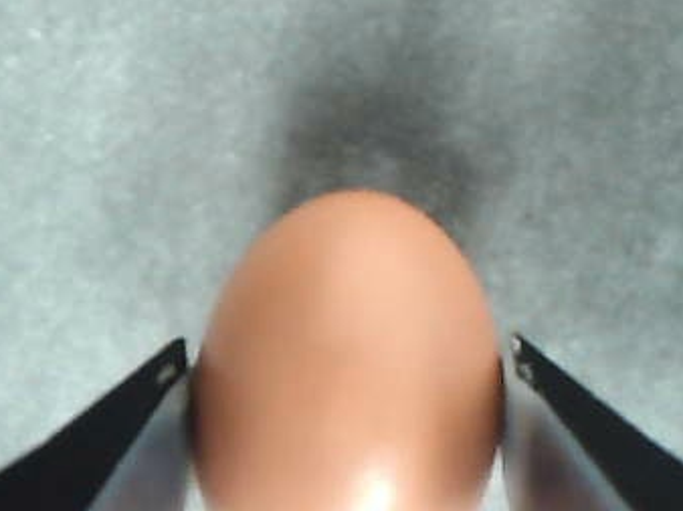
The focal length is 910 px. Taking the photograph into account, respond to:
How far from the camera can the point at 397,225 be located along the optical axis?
0.394 feet

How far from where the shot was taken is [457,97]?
0.143 meters

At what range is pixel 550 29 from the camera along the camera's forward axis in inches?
5.49

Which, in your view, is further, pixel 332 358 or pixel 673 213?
pixel 673 213

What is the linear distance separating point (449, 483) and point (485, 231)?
0.049 meters

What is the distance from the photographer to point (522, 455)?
11.7 cm

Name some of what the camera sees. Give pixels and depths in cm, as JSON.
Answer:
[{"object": "egg", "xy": [348, 402], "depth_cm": 10.7}]

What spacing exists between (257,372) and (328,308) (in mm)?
12

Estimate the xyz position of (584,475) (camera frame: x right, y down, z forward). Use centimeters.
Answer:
(2.5, 2.3, 9.7)

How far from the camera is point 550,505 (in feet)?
0.354

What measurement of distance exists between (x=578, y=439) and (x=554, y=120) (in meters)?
0.059

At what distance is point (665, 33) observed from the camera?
138 millimetres

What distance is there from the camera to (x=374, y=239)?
0.384ft

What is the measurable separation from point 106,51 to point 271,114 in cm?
2.9

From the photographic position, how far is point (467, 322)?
11.7cm

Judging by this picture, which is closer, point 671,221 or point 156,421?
point 156,421

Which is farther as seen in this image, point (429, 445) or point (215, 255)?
point (215, 255)

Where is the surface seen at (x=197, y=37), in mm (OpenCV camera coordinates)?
(-23, -35, 144)
